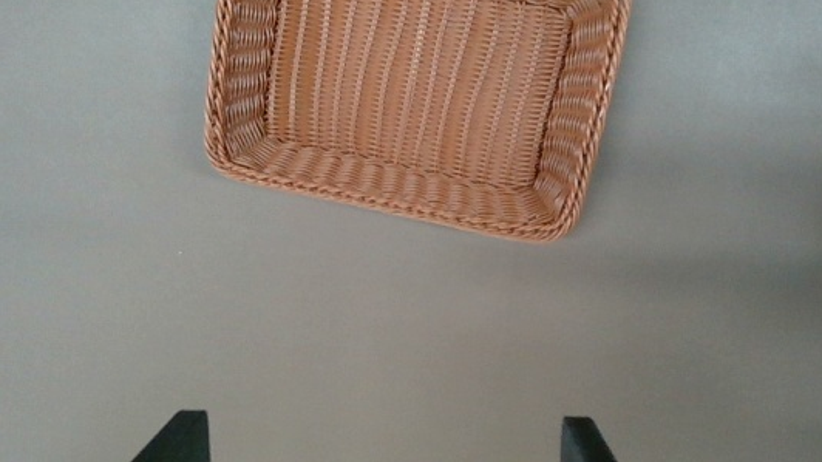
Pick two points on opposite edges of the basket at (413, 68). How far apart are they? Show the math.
True span ≈ 34.6 cm
Edges: (214, 25), (606, 110)
Span in pixels = √((606 − 214)² + (110 − 25)²) = 401 px
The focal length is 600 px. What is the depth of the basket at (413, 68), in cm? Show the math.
Depth = focal length × true span ÷ span in pixels = 600 × 34.6 ÷ 401 = 51.8 cm
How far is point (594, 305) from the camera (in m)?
0.625
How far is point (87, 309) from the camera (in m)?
0.648
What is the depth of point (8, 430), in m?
0.685
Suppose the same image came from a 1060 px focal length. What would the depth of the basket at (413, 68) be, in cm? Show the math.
Depth = focal length × true span ÷ span in pixels = 1060 × 34.6 ÷ 401 = 91.5 cm
